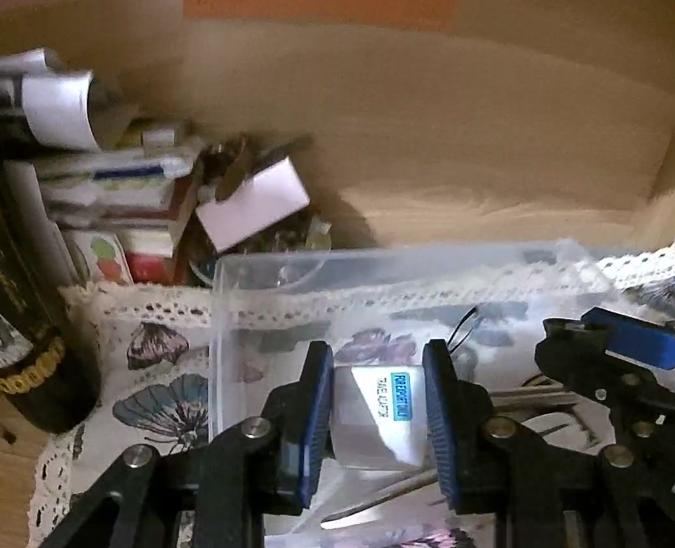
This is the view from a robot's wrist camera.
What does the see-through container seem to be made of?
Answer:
It seems to be made of clear plastic.
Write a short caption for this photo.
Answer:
A robotic gripper holds a small labelled white block above a cluttered bin on a butterfly-patterned cloth.
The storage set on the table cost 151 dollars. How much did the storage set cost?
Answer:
The storage set cost 151 dollars.
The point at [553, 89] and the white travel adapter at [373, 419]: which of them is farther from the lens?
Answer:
The point at [553, 89]
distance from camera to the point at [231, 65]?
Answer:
0.26 meters
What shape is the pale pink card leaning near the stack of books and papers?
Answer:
The pale pink card is roughly rectangular.
